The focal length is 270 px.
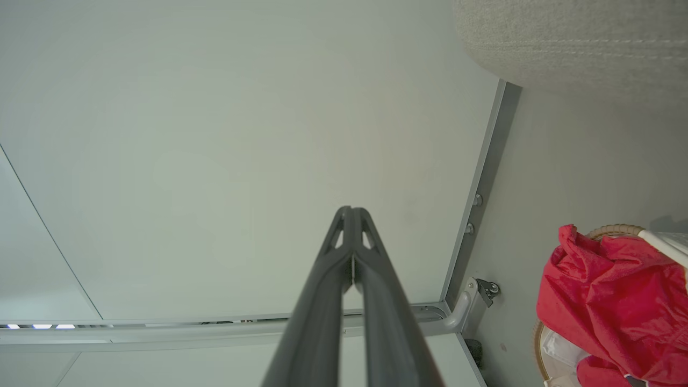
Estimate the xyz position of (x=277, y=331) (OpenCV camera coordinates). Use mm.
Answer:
(-210, 441, 825)

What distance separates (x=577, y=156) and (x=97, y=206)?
110.3 centimetres

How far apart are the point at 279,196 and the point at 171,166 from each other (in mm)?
266

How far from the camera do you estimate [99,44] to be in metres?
0.503

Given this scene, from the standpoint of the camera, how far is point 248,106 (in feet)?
1.947

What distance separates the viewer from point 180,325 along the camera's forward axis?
2.758 feet

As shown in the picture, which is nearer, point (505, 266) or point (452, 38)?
point (452, 38)

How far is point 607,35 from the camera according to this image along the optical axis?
5.73 inches

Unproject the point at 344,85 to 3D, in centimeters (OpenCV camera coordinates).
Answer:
(0.2, -24.3, 59.6)

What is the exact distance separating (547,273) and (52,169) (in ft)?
3.379

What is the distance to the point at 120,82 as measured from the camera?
53.9cm

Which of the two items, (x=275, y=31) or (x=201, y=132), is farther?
(x=201, y=132)

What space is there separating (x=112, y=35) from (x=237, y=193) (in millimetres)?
412

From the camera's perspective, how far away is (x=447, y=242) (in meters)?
0.832

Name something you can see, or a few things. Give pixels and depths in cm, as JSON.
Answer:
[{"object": "red garment", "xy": [612, 301], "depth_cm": 30.5}]

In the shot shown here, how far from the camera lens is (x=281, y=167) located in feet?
2.189

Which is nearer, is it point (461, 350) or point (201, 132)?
point (201, 132)

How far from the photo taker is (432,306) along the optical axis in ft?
3.106
